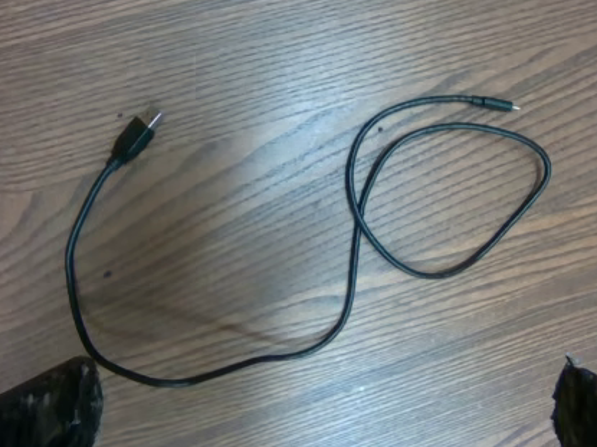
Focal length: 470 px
point (509,247) distance to camera (cm) ... 34.7
point (302,395) distance to camera (cm) ... 34.6
point (379,232) depth (from camera) (cm) ... 33.7
distance from camera to point (228,111) (cm) ... 32.0
